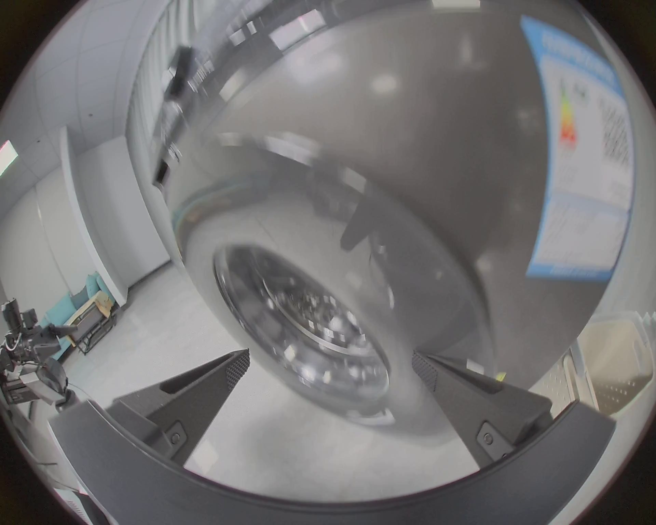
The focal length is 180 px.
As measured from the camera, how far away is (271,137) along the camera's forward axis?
0.073 m

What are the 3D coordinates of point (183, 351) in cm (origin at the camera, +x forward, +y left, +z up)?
(28.0, 30.4, -18.8)

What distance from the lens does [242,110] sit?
72 millimetres

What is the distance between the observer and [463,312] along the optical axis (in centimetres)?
7.1

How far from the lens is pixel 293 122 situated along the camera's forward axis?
0.216 feet

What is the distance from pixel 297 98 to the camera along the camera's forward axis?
5.9 cm

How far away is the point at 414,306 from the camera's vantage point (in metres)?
0.084

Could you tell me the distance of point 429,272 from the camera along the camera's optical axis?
7.2 centimetres

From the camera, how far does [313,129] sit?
0.064m

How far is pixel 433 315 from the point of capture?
0.264 feet
